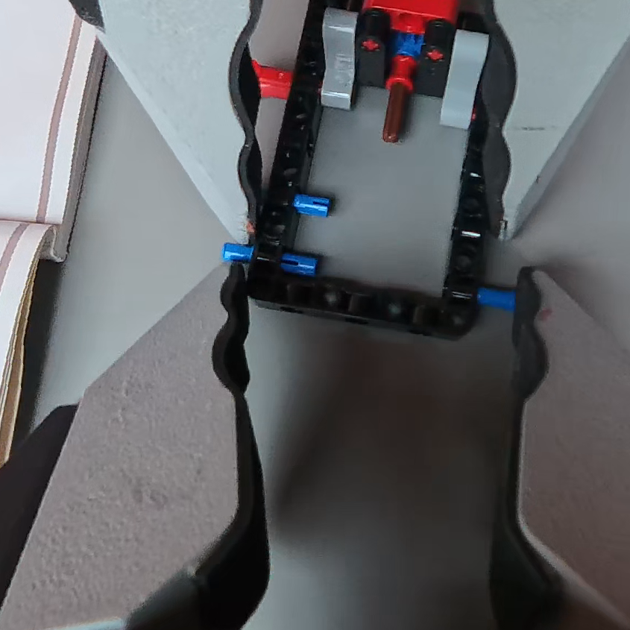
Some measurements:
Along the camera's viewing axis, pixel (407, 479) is 14.3 centimeters out.
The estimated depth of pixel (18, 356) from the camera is 14.9 centimeters.
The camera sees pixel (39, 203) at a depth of 16.5 centimeters.
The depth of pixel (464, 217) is 14.9 centimeters.
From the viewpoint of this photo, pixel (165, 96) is 11.2 centimeters away.
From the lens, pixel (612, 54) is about 10.0 centimeters away.
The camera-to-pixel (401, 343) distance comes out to 15.1 centimeters.
